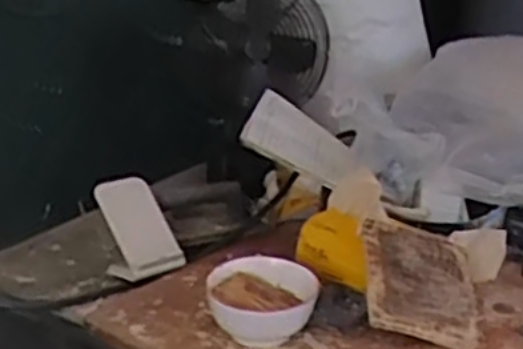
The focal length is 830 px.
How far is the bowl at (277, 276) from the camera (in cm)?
90.4
